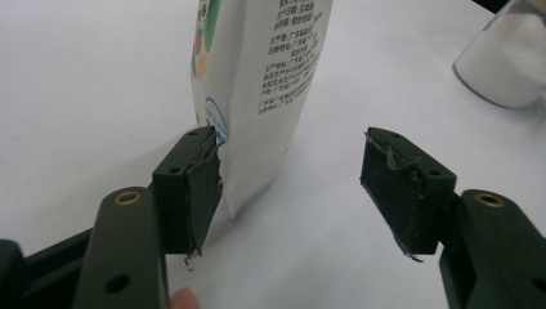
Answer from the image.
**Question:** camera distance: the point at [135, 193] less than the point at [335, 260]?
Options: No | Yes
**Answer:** Yes

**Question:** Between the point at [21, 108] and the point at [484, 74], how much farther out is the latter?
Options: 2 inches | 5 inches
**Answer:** 5 inches

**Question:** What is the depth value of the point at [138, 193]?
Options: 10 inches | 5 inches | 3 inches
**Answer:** 3 inches

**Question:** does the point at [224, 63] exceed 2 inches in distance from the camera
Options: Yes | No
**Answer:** Yes

